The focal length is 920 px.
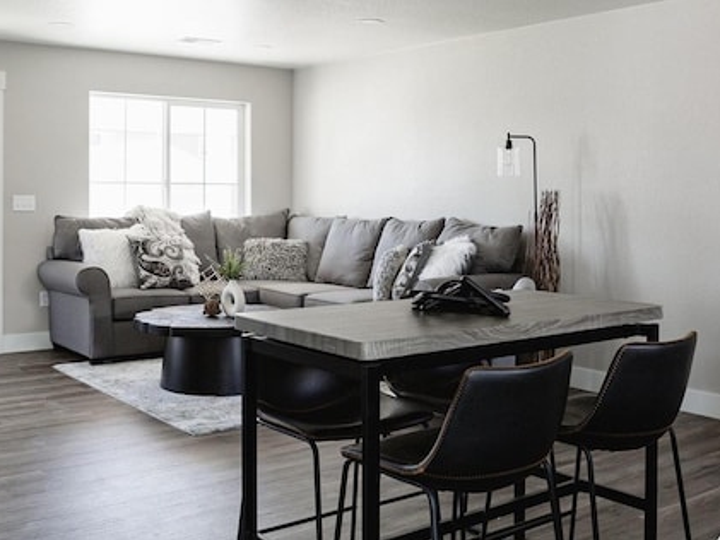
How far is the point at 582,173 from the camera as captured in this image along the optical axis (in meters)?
5.79

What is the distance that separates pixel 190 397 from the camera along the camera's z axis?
5.62m

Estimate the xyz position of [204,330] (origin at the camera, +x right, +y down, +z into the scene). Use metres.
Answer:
(-0.90, 0.35, 5.34)

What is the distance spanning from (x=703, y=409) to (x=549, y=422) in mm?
3211

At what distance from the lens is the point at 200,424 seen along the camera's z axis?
4.95 m

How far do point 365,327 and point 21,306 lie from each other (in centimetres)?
544

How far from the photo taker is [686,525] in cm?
283

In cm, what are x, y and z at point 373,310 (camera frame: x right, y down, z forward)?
(4, 12, 285)

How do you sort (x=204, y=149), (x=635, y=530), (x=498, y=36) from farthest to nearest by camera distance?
(x=204, y=149) → (x=498, y=36) → (x=635, y=530)

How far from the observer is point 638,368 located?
2.59 metres

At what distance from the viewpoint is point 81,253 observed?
7.13 m

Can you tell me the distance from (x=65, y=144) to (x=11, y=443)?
342cm

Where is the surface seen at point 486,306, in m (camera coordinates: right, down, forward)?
(0.38, 0.11, 2.76)

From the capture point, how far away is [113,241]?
7.00m

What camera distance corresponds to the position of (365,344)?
2.24 meters

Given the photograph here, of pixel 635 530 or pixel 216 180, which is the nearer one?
pixel 635 530

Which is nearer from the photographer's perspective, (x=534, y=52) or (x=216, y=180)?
(x=534, y=52)

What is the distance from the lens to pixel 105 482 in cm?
399

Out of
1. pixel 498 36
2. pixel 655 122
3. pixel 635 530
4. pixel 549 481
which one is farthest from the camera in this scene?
pixel 498 36

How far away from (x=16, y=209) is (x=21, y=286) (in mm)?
602

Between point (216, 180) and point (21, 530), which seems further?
point (216, 180)

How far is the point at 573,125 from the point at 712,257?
126cm

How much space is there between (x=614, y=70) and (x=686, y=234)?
112cm
